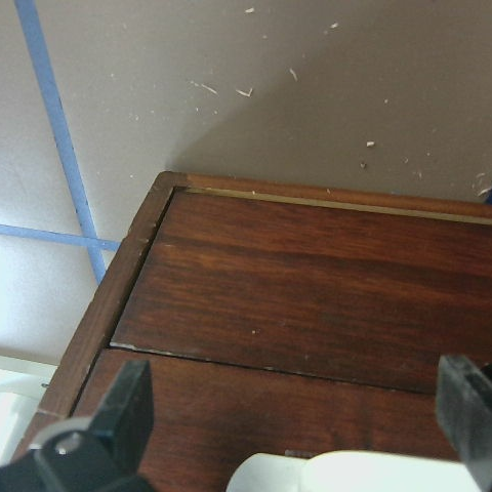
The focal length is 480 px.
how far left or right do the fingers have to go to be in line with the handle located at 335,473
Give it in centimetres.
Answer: From here, 1.4 centimetres right.
